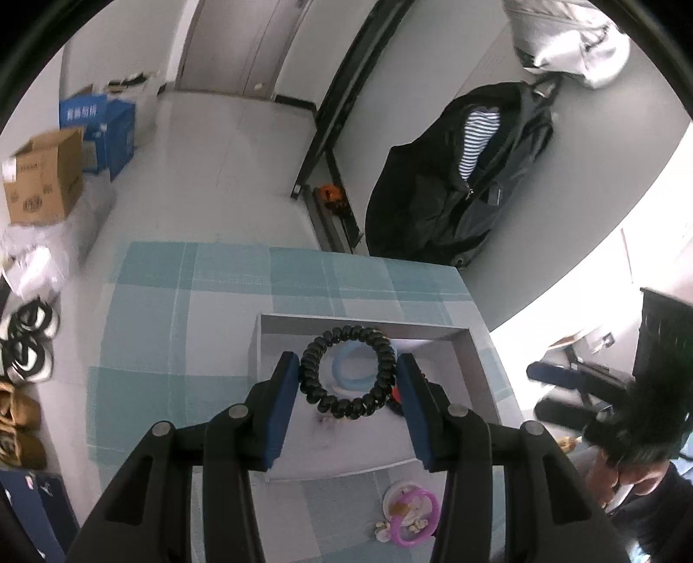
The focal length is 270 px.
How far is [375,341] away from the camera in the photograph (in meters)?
0.124

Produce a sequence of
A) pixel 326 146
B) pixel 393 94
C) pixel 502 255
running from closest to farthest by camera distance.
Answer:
pixel 502 255 < pixel 393 94 < pixel 326 146

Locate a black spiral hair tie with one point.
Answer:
(349, 373)

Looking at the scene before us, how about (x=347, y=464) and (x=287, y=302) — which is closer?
(x=347, y=464)

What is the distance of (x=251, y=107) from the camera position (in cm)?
148.2

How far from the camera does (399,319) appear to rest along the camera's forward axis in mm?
281

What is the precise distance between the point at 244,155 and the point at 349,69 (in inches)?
26.95

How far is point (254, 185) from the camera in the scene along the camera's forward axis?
97.1 centimetres

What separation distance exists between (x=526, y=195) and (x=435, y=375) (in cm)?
37.2

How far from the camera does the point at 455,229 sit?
0.416 meters

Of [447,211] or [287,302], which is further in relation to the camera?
[447,211]

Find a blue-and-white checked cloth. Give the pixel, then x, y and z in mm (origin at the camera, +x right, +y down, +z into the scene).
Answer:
(173, 347), at (-128, 39, 166)

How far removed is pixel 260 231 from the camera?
33.27 inches

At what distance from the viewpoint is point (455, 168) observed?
0.306 meters

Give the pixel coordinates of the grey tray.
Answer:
(364, 323)

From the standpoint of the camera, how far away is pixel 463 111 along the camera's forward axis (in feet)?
0.849

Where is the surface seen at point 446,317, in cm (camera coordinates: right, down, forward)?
(12.4, 2.7, 31.4)

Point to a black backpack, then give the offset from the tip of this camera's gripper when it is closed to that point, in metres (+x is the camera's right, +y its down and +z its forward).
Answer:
(459, 182), offset (0.167, -0.200, 0.211)

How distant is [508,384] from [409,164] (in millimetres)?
398

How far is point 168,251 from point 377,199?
17.74 inches

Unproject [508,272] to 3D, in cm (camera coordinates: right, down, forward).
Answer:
(29.3, -4.1, 41.8)
